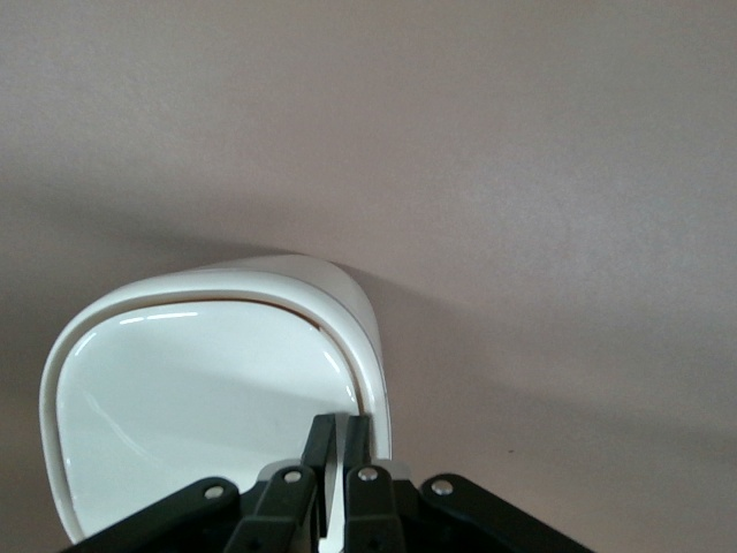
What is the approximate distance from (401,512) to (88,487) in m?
0.143

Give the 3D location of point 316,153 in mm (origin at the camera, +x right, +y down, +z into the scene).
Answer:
(-36, -78, 279)

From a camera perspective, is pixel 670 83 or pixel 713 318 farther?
pixel 713 318

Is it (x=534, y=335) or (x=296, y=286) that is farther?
(x=534, y=335)

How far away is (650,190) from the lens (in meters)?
0.277

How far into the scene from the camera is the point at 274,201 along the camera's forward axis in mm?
284

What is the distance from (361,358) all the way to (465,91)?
191 millimetres

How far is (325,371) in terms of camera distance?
6.21 inches

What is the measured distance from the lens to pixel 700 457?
0.991 ft

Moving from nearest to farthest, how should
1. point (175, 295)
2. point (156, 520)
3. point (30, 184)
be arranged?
point (156, 520)
point (175, 295)
point (30, 184)

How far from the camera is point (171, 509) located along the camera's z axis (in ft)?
0.315

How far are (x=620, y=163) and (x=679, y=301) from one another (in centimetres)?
9.9

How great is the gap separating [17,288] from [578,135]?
1.249ft

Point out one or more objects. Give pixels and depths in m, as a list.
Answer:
- glossy lid [195,393]: 0.162 m

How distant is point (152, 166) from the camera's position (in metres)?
0.283

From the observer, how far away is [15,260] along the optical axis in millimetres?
295

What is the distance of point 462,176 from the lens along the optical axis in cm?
27.9

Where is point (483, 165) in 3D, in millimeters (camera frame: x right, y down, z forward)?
(68, -70, 277)
